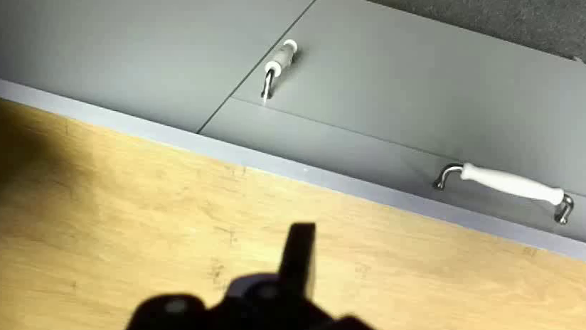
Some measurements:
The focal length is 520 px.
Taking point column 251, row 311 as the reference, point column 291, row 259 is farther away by 2.2 cm.
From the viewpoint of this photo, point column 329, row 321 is 9.8 cm away.
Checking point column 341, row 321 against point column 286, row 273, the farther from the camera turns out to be point column 286, row 273.
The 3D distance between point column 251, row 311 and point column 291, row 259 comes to 2.5 cm.
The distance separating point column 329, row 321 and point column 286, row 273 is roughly 3.0 cm.
